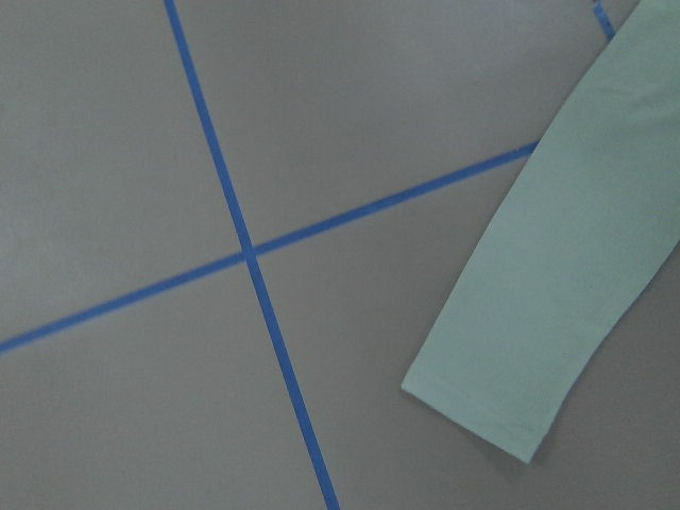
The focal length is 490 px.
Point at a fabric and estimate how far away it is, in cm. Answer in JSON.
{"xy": [584, 228], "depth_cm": 44.6}
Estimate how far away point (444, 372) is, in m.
0.427
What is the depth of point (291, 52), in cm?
49.4
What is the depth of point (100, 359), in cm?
44.2
